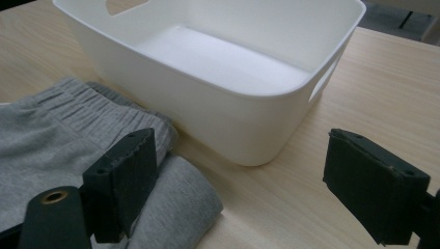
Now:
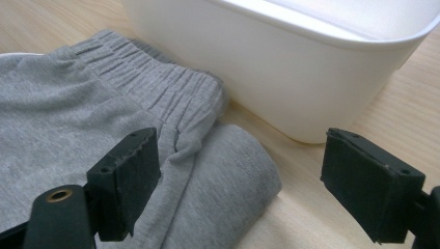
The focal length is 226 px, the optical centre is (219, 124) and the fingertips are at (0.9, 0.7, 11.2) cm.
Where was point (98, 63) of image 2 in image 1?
[59, 109]
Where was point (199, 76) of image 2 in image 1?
[149, 117]
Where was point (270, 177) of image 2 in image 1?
[210, 200]
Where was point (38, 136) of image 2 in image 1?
[2, 180]
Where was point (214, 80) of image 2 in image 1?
[161, 121]
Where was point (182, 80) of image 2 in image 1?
[135, 121]
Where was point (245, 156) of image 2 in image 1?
[187, 184]
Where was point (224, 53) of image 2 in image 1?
[169, 97]
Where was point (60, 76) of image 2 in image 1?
[23, 123]
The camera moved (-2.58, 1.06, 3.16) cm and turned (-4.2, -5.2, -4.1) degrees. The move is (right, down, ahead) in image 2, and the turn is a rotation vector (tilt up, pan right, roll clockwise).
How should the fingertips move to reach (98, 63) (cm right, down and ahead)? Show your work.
Same point in image 1: (59, 109)
Lens distortion: small
Without the rotation = (59, 109) rotated by (4.2, 5.2, 4.1) degrees = (89, 83)
Shift in y = 83 - 63 = 20 px
Pixels from centre = 83 - 124 = -41 px
Depth = (focal length * move down - pixels from centre * move ahead) / shift = (226 * 1.06 - (-41) * 3.16) / 20 = (239.56 - (-129.56)) / 20 = 369.12 / 20 = 18.5 cm
Right of the camera = (x - centre x) * depth / focal length = (98 - 219) * 18.5 / 226 = -9.9 cm
Down from the camera = (y - centre y) * depth / focal length = (63 - 124) * 18.5 / 226 = -5.0 cm
Offset = (right, down, depth) - fingertips = (-9.9, -5.0, 18.5) - (0.9, 0.7, 11.2) = (-10.8, -5.7, 7.3) cm
Between the fingers? no
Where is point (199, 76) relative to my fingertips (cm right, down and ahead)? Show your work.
Same point in image 1: (149, 117)
Lens distortion: small
Without the rotation = (149, 117) rotated by (4.2, 5.2, 4.1) degrees = (172, 97)
Shift in x = 172 - 199 = -27 px
Pixels from centre = 172 - 219 = -47 px
Depth = (focal length * move right - pixels from centre * move ahead) / shift = (226 * (-2.58) - (-47) * 3.16) / (-27) = (-583.08 - (-148.52)) / (-27) = -434.56 / (-27) = 16.1 cm
Right of the camera = (x - centre x) * depth / focal length = (199 - 219) * 16.1 / 226 = -1.4 cm
Down from the camera = (y - centre y) * depth / focal length = (76 - 124) * 16.1 / 226 = -3.4 cm
Offset = (right, down, depth) - fingertips = (-1.4, -3.4, 16.1) - (0.9, 0.7, 11.2) = (-2.3, -4.1, 4.9) cm
Between the fingers? no
